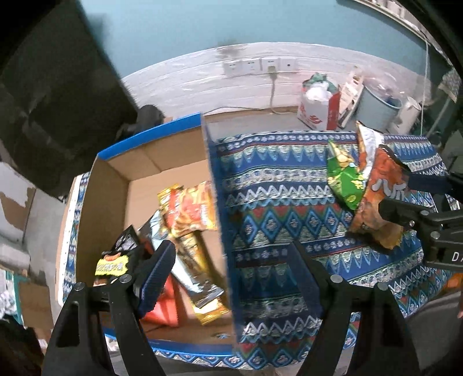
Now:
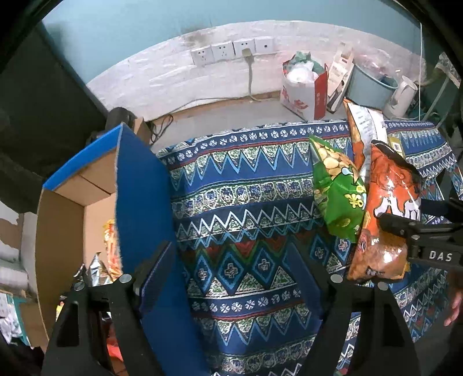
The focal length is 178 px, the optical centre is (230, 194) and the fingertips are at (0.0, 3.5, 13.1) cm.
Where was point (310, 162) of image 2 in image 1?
[325, 159]
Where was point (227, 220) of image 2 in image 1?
[269, 190]
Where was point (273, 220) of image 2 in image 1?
[299, 194]
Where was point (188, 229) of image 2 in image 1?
[237, 197]
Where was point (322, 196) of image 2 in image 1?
[335, 181]
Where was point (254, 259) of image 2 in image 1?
[287, 218]
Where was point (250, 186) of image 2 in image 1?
[283, 170]
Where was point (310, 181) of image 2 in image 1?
[324, 172]
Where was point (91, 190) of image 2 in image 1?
[144, 165]
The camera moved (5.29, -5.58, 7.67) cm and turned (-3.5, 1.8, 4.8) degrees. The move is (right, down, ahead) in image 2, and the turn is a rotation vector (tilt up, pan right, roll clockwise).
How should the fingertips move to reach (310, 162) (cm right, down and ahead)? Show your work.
Same point in image 1: (325, 159)
Lens distortion: too large to triangulate
Estimated depth: about 22.0 cm
Right of the camera: about 10.8 cm
Down from the camera: about -4.3 cm
From the fingertips = (right, down, depth) - fingertips = (10.8, -4.3, 22.0) - (0.0, 3.5, 13.1) = (10.8, -7.8, 8.9) cm
Between the fingers? no
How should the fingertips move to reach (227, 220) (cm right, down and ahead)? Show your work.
Same point in image 1: (269, 190)
Lens distortion: small
With the camera's turn undone = (269, 190) rotated by (3.5, -1.8, -4.8) degrees = (262, 176)
Shift in y = 176 - 220 = -44 px
Pixels from centre = 176 - 194 = -18 px
Depth = (focal length * move down - pixels from centre * move ahead) / shift = (178 * (-5.58) - (-18) * 7.67) / (-44) = (-993.24 - (-138.06)) / (-44) = -855.18 / (-44) = 19.4 cm
Right of the camera = (x - centre x) * depth / focal length = (227 - 230) * 19.4 / 178 = -0.3 cm
Down from the camera = (y - centre y) * depth / focal length = (220 - 194) * 19.4 / 178 = 2.8 cm
From the fingertips = (right, down, depth) - fingertips = (-0.3, 2.8, 19.4) - (0.0, 3.5, 13.1) = (-0.3, -0.7, 6.3) cm
Between the fingers? no
